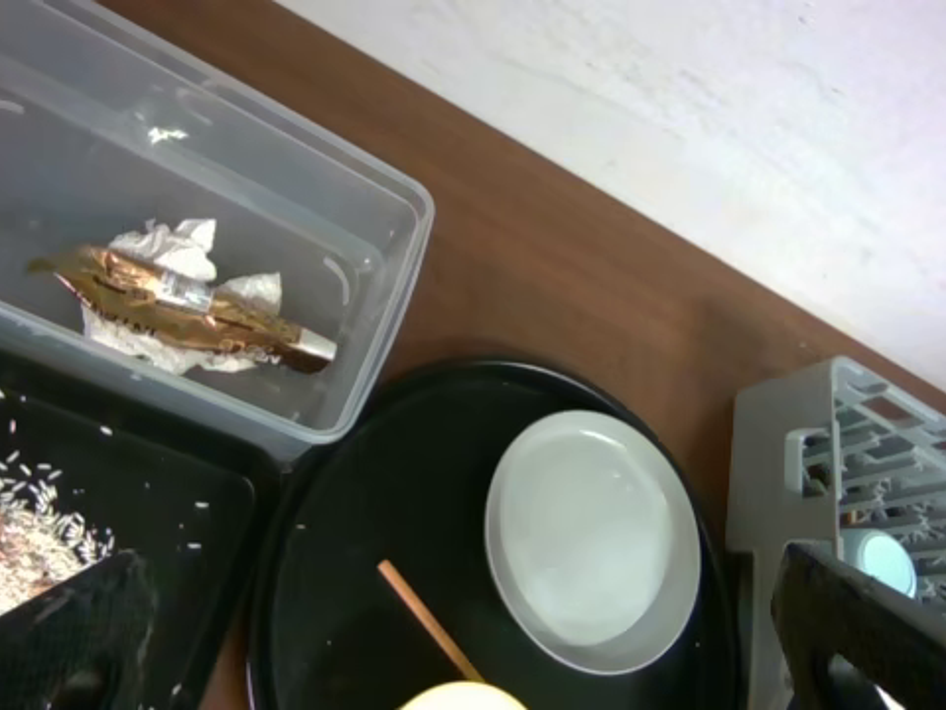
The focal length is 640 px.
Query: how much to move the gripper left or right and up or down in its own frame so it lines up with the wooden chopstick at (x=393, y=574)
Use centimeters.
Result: Left by 5.2cm / down by 24.1cm.
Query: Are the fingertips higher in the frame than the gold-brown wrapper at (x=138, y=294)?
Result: No.
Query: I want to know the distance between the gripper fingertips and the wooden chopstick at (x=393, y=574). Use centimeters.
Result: Roughly 34.6cm.
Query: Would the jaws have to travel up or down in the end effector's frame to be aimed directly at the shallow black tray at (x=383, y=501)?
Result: Down.
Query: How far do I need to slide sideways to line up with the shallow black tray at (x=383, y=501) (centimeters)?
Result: Left by 6.0cm.
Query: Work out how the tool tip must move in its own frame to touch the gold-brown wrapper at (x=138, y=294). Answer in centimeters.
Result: Left by 19.0cm / down by 5.6cm / forward by 27.1cm.
